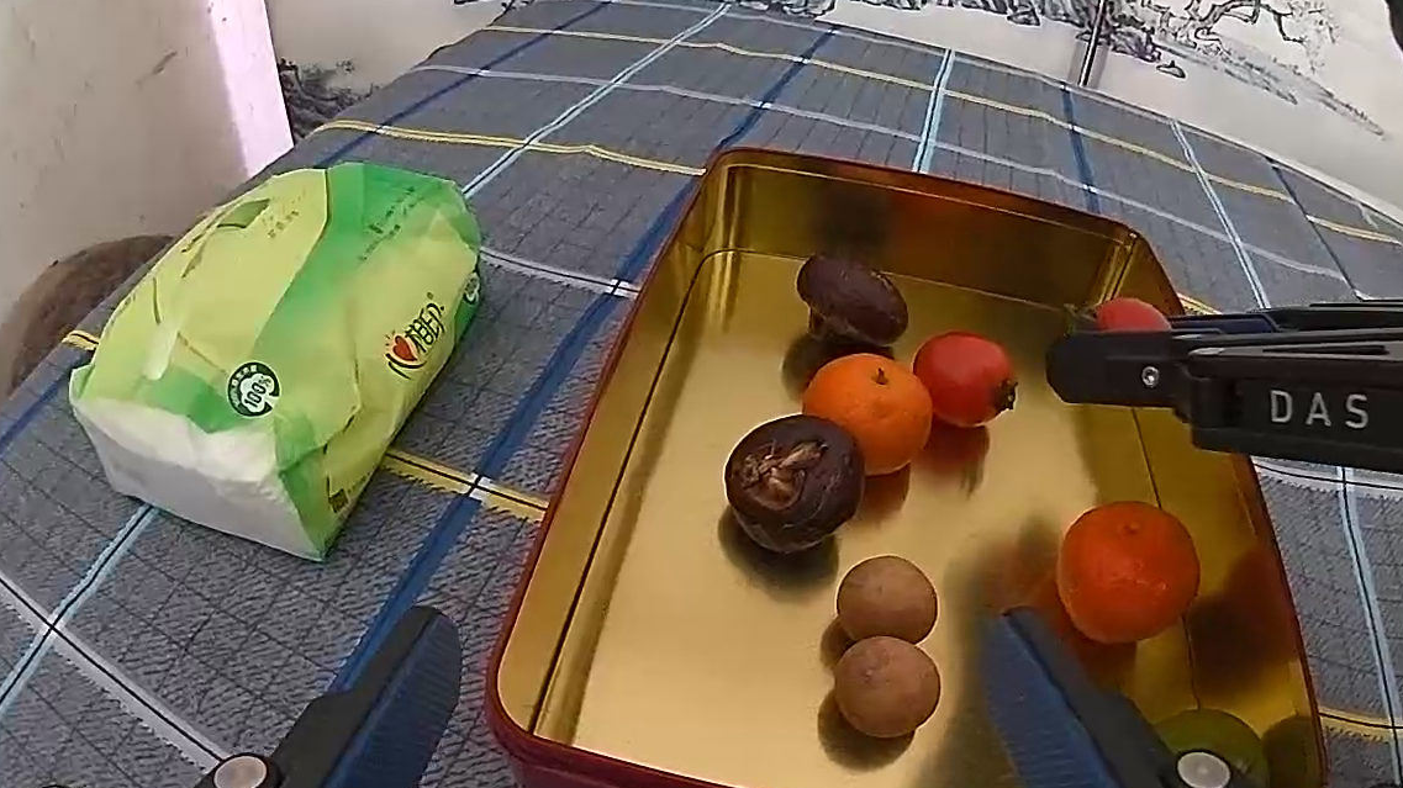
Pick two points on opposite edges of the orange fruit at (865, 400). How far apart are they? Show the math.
Real size: about 3.7 cm
Endpoints: (828, 364), (919, 452)
Apparent size = sqrt((919 - 828)^2 + (452 - 364)^2) = 127 px
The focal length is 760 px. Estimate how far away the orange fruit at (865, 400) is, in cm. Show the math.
Distance from the camera = focal length * real size / apparent size = 760 * 3.7 / 127 = 22.1 cm
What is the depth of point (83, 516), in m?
0.190
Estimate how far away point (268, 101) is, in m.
0.838
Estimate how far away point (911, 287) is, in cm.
30.0
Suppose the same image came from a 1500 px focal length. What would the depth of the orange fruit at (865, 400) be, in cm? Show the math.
Distance from the camera = focal length * real size / apparent size = 1500 * 3.7 / 127 = 43.7 cm
